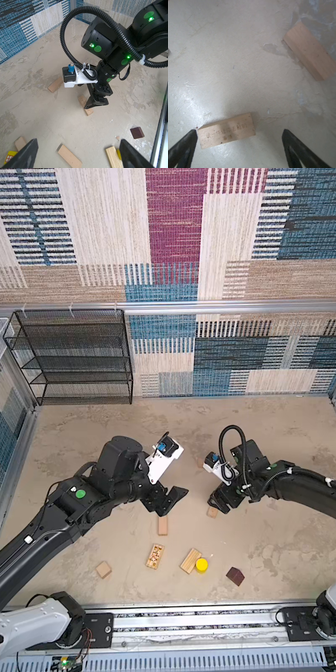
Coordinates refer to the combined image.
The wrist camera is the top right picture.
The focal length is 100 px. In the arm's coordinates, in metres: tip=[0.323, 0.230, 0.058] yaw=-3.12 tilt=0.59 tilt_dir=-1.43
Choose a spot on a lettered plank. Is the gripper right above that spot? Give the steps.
Lettered plank: at (226, 130)
Going straight down, the gripper lands at: (240, 126)
Gap right in the image ≈ -0.018 m
Gap up in the image ≈ -0.006 m
Image right, in the arm's axes = (cos(yaw), sin(yaw)) = (cos(-3.12), sin(-3.12)) = (-1.000, -0.022)
Image up, in the arm's axes = (-sin(yaw), cos(yaw)) = (0.022, -1.000)
Move = gap right × image right + gap up × image up = -0.018 × (-1.000, -0.022) + (-0.006) × (0.022, -1.000) = (0.018, 0.006) m
New position = tip + move = (0.323, 0.230) + (0.018, 0.006) = (0.341, 0.236) m
Distance to move = √(0.018² + 0.006²) = 0.019 m
Lined up (within 0.02 m)? 0.019 < 0.02, so yes
